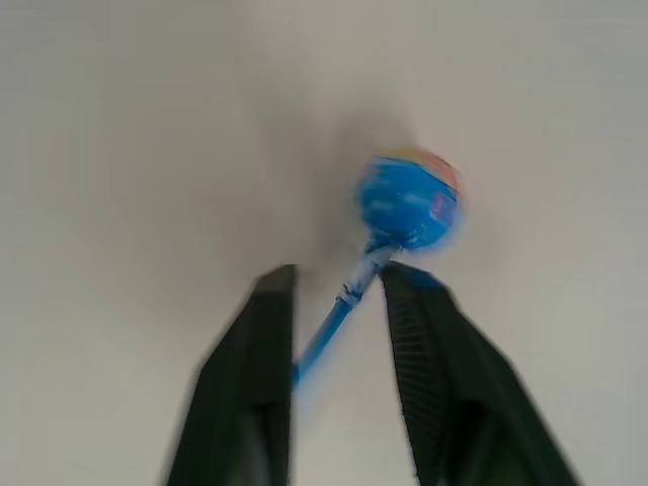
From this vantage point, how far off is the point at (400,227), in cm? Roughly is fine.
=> 9 cm
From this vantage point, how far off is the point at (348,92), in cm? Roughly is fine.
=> 10 cm
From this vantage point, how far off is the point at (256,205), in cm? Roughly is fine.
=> 10 cm
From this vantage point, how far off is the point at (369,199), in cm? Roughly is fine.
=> 9 cm
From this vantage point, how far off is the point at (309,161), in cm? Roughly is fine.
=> 10 cm
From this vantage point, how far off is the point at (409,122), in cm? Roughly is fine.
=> 10 cm
